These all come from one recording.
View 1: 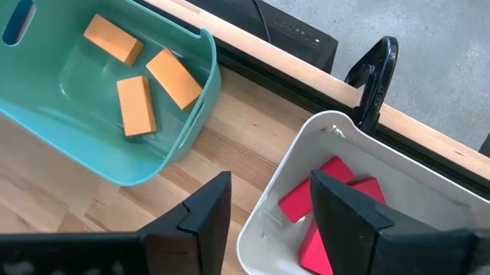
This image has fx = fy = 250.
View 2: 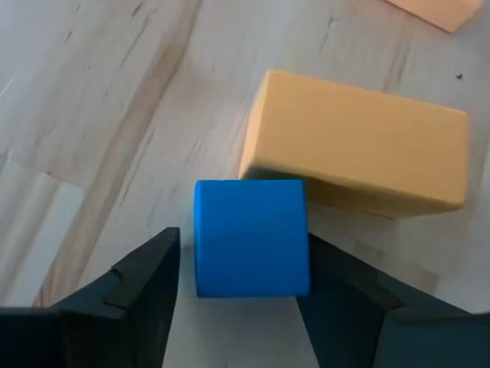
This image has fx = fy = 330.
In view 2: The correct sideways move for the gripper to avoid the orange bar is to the left.
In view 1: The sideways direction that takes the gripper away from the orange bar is right.
